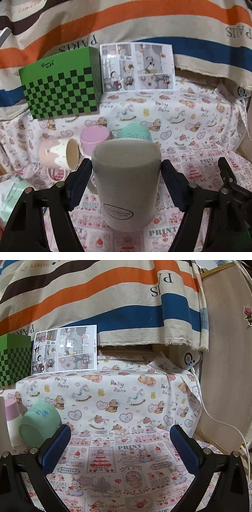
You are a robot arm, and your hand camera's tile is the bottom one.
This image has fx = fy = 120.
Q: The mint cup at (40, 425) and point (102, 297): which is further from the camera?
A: Point (102, 297).
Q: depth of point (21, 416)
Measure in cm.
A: Approx. 20.3 cm.
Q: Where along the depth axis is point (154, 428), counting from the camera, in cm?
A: Approx. 31.8 cm.
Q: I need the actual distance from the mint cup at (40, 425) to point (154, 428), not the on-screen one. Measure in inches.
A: Approx. 11.3 in.
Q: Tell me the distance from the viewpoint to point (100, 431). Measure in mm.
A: Approx. 296 mm.
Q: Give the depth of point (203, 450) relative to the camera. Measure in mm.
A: Approx. 62 mm.
